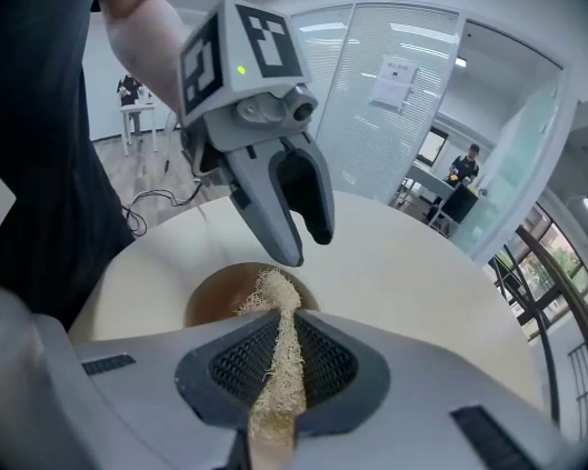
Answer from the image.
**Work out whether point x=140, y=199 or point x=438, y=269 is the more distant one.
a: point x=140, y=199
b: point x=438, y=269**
a

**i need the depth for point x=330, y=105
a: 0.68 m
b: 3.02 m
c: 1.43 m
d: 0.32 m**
c

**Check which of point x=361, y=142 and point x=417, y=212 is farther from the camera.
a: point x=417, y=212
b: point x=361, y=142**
a

